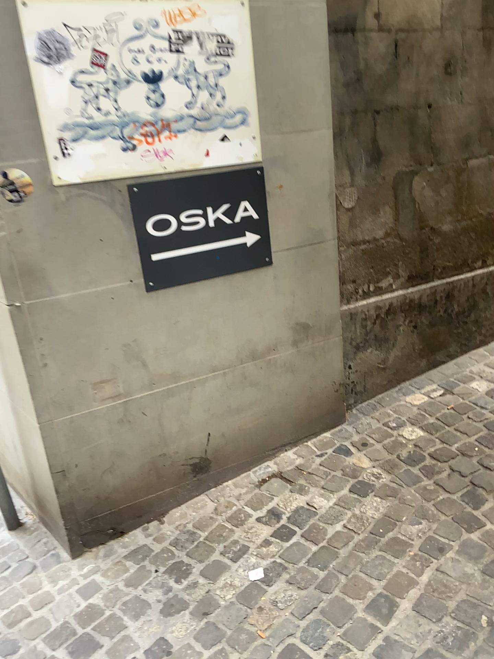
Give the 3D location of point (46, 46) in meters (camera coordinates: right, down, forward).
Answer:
(-0.63, -0.88, 1.74)

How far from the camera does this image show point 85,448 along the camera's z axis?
7.02 ft

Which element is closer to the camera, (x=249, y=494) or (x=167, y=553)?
(x=167, y=553)

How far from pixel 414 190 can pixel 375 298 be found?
0.56 meters

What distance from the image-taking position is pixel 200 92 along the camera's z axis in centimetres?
200

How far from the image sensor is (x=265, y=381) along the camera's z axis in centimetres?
246

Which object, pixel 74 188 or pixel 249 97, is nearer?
pixel 74 188

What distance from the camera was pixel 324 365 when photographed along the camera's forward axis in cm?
260

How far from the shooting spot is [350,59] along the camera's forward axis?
237cm

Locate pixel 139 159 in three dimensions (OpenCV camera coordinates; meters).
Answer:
(-0.38, -0.58, 1.96)

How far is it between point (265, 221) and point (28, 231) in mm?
920

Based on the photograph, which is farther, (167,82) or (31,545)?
(31,545)

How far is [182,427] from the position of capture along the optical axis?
2324 millimetres

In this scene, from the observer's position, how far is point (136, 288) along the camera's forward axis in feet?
6.83

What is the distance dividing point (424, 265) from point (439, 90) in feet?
2.78

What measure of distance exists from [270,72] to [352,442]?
5.38 feet

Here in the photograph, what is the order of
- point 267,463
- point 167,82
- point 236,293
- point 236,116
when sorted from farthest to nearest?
point 267,463 → point 236,293 → point 236,116 → point 167,82

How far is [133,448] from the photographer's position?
88.1 inches

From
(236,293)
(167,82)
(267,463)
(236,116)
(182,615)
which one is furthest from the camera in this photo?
(267,463)

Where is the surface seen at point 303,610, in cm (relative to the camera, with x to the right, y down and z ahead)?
(18, 92, 175)

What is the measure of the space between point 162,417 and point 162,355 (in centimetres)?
27

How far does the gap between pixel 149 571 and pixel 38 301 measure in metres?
1.07

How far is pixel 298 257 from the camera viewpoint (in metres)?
2.38
